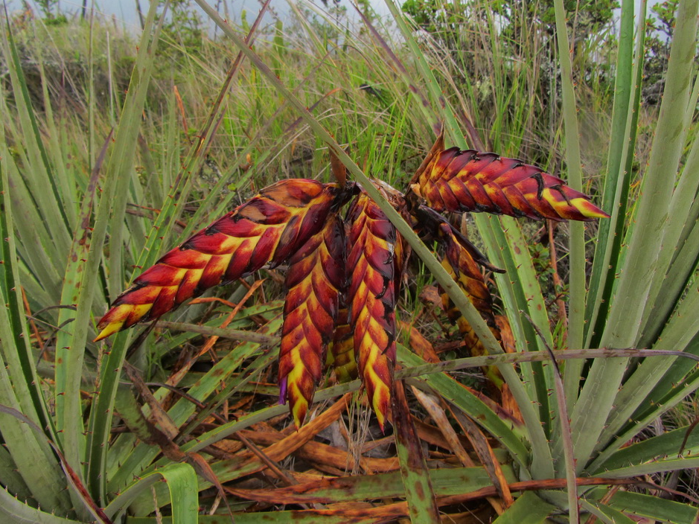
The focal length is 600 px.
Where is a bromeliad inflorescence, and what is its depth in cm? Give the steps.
Position in the image: (353, 265)
Opposite edges: (99, 324), (600, 210)
Apparent size = sqrt((600 - 99)^2 + (324 - 210)^2) = 514 px
Real size ≈ 38.0 cm
Depth = focal length * real size / apparent size = 600 * 38.0 / 514 = 44.4 cm
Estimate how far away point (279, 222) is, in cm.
45.1
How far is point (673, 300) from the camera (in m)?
0.648
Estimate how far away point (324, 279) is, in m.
0.456
